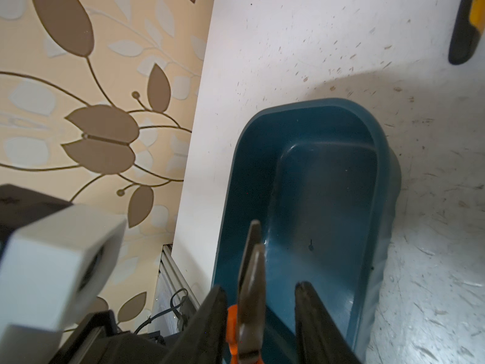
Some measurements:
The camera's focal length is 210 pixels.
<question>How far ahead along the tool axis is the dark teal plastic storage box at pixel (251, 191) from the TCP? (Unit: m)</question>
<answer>0.170 meters</answer>
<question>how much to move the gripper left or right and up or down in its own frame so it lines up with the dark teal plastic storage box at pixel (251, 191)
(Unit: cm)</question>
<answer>1.3 centimeters to the left and 4.3 centimeters down</answer>
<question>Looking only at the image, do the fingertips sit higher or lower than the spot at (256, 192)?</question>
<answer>lower</answer>
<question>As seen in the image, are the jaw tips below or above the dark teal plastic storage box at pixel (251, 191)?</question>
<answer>below</answer>
